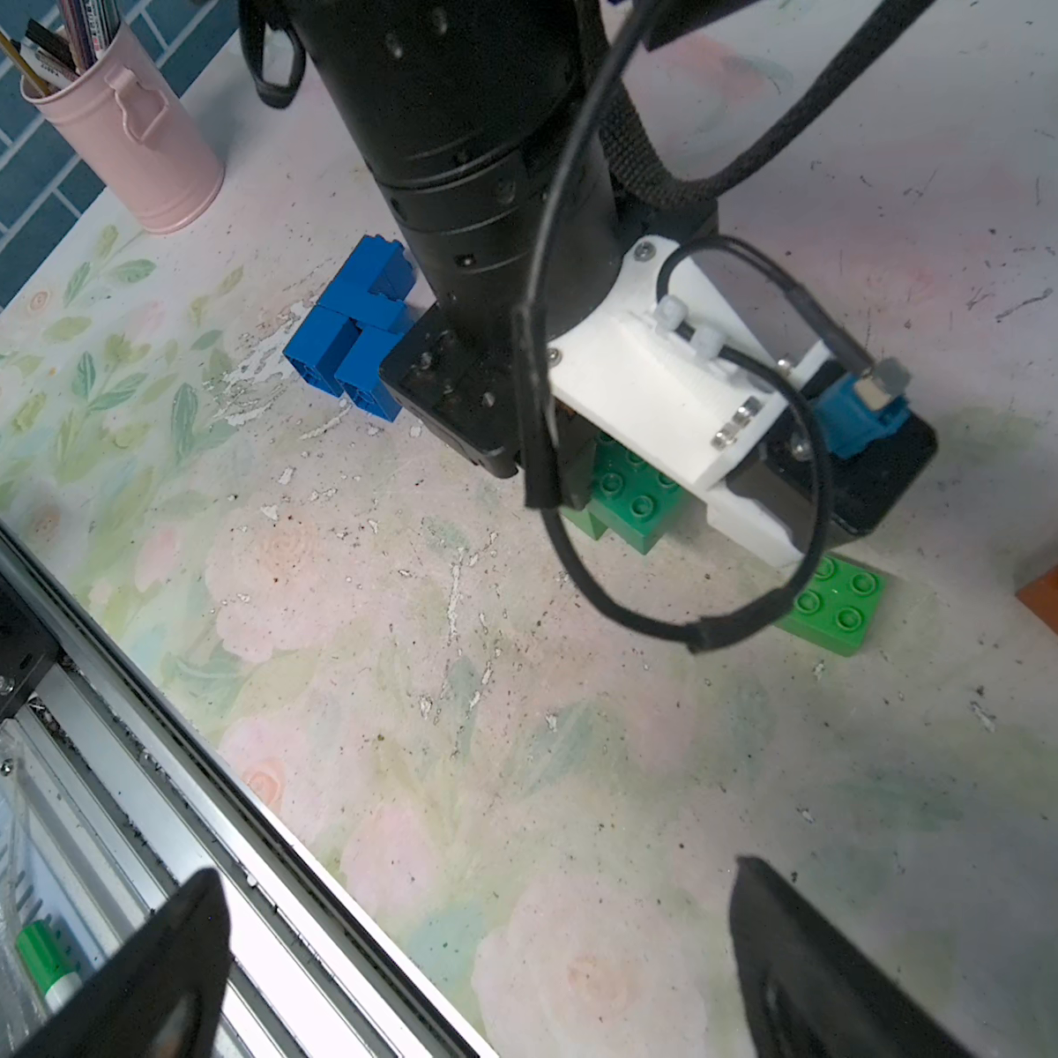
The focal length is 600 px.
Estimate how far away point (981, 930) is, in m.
0.215
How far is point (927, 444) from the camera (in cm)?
13.7
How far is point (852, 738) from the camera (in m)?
0.247
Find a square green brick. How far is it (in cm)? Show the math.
Pixel: (834, 607)
Opposite edges: (814, 643), (852, 563)
Apparent size = sqrt((852 - 814)^2 + (643 - 563)^2) = 89 px
Physical size ≈ 3.5 cm
Depth = focal length * physical size / apparent size = 600 * 3.5 / 89 = 23.6 cm
